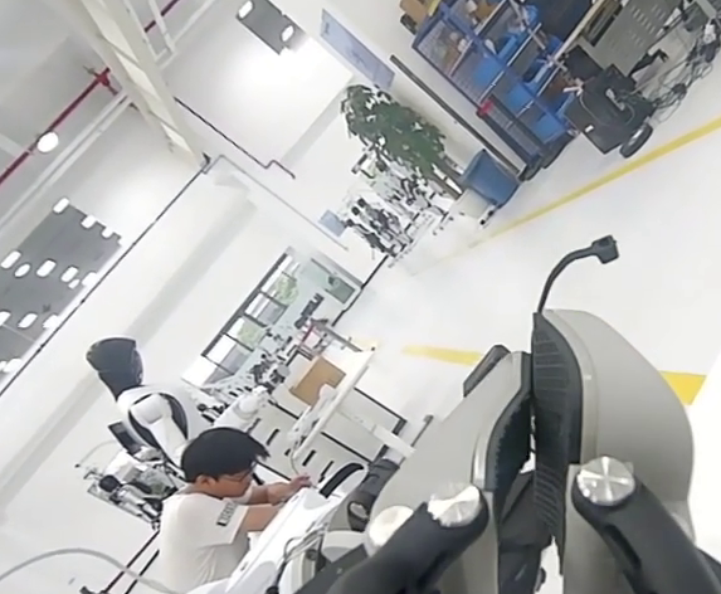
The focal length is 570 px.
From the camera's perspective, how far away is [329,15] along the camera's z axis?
202.63 inches

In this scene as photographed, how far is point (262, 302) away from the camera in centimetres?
662.8

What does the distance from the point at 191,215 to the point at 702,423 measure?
22.614 feet

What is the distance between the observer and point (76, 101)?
7.15 meters

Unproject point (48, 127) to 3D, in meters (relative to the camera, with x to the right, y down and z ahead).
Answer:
(-2.901, -1.630, 7.018)

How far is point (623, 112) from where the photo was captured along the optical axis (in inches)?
134.64

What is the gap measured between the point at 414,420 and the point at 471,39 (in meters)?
3.21

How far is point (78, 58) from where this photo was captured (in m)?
6.97

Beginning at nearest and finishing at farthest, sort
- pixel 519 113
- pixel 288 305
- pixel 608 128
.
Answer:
pixel 608 128 < pixel 519 113 < pixel 288 305

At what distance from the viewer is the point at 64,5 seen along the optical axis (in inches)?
248.56

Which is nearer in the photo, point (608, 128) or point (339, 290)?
point (608, 128)

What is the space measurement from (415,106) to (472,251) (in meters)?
1.47

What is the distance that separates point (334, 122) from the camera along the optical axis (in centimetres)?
681.7

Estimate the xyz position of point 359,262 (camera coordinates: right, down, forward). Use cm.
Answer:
(7.7, -36.7, 679.8)

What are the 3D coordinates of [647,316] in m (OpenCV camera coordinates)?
(1.100, 0.071, 1.961)

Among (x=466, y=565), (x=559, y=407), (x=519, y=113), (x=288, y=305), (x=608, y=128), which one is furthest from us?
(x=288, y=305)

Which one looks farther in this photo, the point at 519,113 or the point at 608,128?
the point at 519,113

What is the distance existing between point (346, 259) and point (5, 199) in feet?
10.39

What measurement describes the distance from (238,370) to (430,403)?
10.996 ft

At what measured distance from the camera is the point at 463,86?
5024mm

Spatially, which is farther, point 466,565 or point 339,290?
point 339,290

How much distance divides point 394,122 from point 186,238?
8.776ft

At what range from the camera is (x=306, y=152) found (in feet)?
22.61
